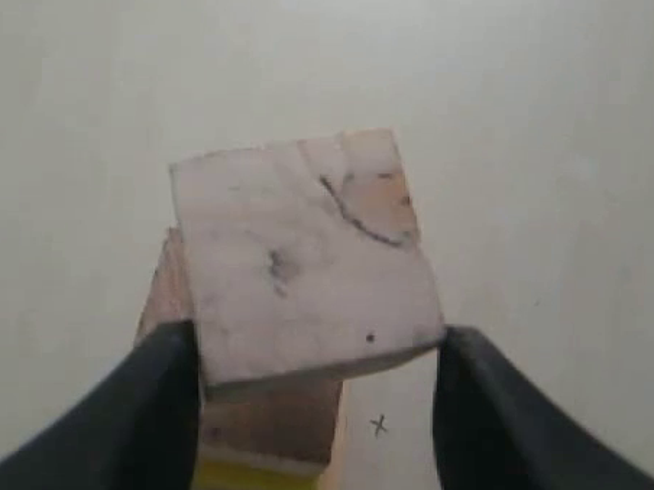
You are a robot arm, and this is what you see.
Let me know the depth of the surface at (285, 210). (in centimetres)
The camera is separated from the surface at (285, 210) by 11.8 centimetres.

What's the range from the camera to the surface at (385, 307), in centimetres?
The surface at (385, 307) is at a depth of 11.4 centimetres.

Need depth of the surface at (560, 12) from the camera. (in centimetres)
The distance from the camera to the surface at (560, 12) is 43.5 centimetres.

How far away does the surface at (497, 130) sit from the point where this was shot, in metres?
The surface at (497, 130) appears at a camera distance of 0.404 metres.

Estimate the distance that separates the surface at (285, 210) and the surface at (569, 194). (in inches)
The Euclidean distance from the surface at (285, 210) to the surface at (569, 194) measures 12.2 inches.

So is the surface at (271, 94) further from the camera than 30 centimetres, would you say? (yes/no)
Yes.

